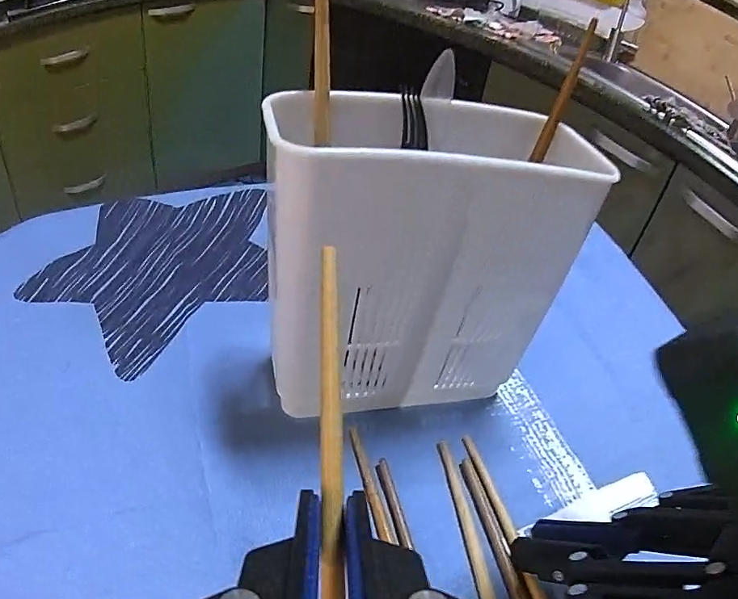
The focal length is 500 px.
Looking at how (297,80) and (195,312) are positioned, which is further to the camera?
(297,80)

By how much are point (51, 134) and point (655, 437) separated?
159.1cm

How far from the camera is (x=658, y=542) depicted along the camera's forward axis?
0.174 metres

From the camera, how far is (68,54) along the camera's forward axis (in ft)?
3.635

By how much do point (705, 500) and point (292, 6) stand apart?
5.047 feet

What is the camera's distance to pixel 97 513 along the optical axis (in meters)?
0.204

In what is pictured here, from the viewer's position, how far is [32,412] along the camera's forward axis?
0.240 meters

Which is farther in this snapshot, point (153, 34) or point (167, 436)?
point (153, 34)

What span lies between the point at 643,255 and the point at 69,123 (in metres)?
1.512

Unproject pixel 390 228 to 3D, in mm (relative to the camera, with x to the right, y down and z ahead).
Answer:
(8, -27, 186)

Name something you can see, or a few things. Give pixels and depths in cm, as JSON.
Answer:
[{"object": "white caddy", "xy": [432, 277], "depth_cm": 21.0}, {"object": "blue tabletop", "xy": [93, 471], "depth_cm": 22.1}]

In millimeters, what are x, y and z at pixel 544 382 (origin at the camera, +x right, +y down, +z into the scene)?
(118, 52, 316)

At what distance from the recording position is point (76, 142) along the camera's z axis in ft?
4.264

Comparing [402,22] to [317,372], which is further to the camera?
[402,22]

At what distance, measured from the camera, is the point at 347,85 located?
4.143ft

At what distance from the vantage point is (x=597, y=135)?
0.754m

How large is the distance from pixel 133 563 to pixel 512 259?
224 mm

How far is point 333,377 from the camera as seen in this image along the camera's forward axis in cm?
13.8
